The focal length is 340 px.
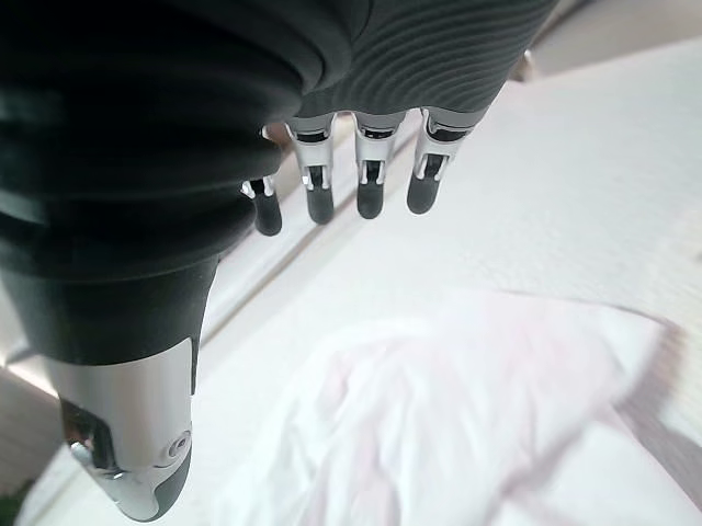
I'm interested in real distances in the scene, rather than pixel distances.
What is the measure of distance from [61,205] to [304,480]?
1.356 ft

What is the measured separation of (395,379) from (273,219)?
0.265 metres

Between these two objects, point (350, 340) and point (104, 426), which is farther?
point (350, 340)

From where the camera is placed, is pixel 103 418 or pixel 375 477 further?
pixel 375 477

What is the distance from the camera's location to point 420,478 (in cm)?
31.5

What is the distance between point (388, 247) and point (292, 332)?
0.215 meters

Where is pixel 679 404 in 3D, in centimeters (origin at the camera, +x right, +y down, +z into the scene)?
(24.7, 9.0, 24.5)

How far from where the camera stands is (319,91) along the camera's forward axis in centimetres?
9.1

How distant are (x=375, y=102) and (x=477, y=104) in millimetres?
30

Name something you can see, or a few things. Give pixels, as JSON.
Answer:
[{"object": "white cloth", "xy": [439, 429]}]

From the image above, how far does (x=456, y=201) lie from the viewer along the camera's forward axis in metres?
0.547

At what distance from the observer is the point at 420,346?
16.07 inches

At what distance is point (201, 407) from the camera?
606mm

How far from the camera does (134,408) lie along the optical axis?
0.237ft

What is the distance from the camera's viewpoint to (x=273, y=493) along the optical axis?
40.6 centimetres

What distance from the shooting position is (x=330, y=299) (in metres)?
0.572

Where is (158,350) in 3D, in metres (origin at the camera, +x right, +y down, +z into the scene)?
(-0.036, 0.014, 0.070)

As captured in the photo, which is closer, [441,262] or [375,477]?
[375,477]
